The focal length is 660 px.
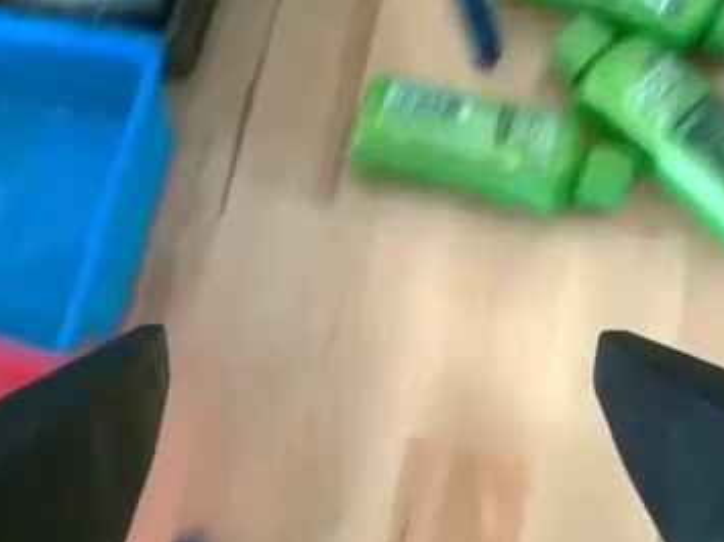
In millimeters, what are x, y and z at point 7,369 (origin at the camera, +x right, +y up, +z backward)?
(-138, -38, -249)

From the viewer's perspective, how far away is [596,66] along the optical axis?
24.1cm

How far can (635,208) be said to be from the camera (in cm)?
25.2

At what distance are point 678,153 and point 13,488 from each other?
227 mm

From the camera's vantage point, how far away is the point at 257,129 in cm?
26.9

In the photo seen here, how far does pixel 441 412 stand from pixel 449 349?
23 millimetres

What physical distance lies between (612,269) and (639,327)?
0.073 ft

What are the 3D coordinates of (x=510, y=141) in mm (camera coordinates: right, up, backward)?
(52, 46, -232)

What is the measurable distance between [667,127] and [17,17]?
9.08 inches

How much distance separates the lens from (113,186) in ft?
0.675

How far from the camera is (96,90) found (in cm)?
25.1

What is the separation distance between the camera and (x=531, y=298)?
247 millimetres

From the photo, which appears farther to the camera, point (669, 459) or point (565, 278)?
point (565, 278)

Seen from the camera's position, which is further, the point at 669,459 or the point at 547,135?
the point at 547,135

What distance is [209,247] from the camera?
0.260 metres

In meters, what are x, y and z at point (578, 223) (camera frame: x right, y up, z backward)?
(0.081, 0.018, -0.252)

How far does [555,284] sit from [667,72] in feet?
0.278

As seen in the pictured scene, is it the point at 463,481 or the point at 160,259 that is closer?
the point at 463,481

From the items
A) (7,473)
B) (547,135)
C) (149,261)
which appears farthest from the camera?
(149,261)

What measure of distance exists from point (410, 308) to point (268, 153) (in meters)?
0.085

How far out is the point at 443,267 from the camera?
0.252m

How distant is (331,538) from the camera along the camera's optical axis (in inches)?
9.27

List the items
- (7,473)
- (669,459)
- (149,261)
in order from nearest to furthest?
(7,473), (669,459), (149,261)
